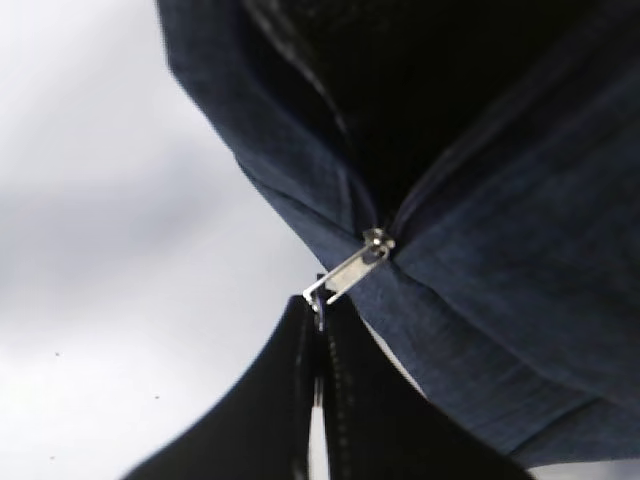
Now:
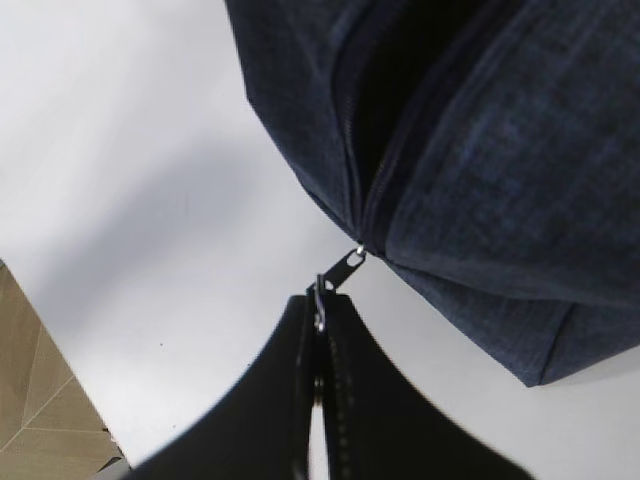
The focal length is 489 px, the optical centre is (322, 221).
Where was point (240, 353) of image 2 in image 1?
[160, 380]
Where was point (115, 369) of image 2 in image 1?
[8, 373]
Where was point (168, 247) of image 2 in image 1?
[102, 241]
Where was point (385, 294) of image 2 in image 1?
hidden
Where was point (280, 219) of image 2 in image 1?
[237, 232]
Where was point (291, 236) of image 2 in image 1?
[246, 254]
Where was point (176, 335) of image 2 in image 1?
[89, 345]
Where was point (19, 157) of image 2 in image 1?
out of view
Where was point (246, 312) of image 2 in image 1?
[177, 332]
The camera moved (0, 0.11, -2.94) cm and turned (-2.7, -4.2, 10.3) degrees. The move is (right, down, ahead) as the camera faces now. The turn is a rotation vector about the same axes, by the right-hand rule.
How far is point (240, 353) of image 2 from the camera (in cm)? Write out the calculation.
Same point in image 1: (160, 380)
Lens distortion: small
Without the rotation = (160, 380) rotated by (2.7, 4.2, -10.3) degrees = (229, 374)
Shift in y = 374 - 353 = 21 px
Pixels from centre = 374 - 221 = 153 px
Depth = (focal length * move down - pixels from centre * move ahead) / shift = (489 * 0.11 - 153 * (-2.94)) / 21 = (53.79 - (-449.82)) / 21 = 503.61 / 21 = 24.0 cm
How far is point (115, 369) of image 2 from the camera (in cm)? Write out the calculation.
Same point in image 1: (8, 373)
Lens distortion: small
Without the rotation = (8, 373) rotated by (2.7, 4.2, -10.3) degrees = (88, 390)
Shift in x = 88 - 115 = -27 px
Pixels from centre = 88 - 322 = -234 px
Depth = (focal length * move right - pixels from centre * move ahead) / shift = (489 * 0 - (-234) * (-2.94)) / (-27) = (0 - 687.96) / (-27) = -687.96 / (-27) = 25.5 cm
